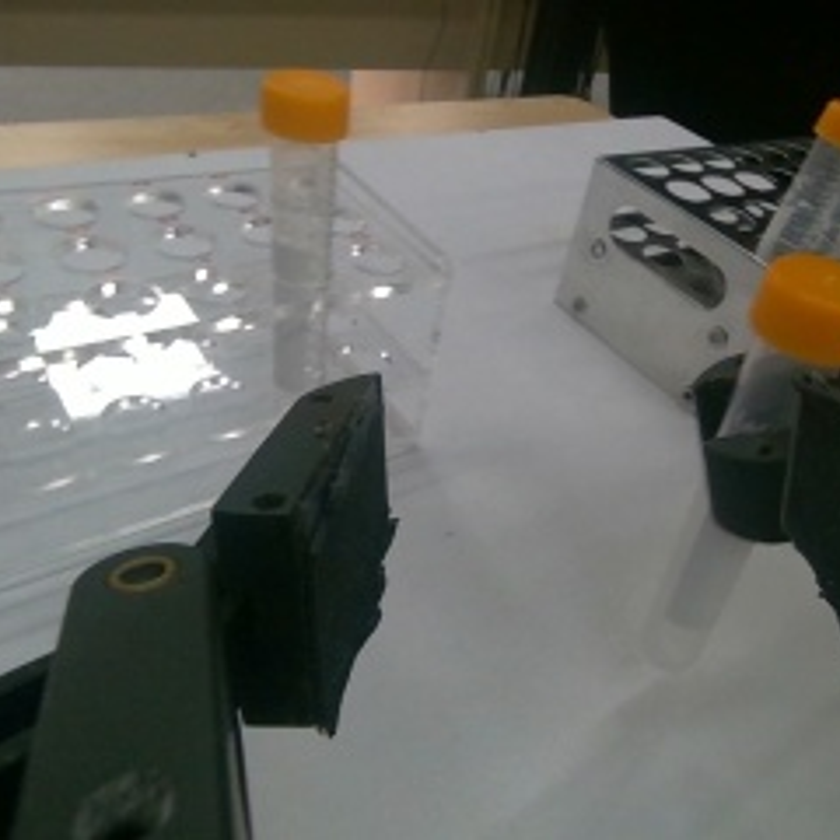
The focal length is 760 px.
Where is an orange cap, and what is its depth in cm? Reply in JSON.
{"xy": [302, 96], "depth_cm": 17.4}
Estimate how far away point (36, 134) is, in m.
0.423
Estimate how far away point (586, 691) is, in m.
0.209
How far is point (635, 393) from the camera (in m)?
0.324
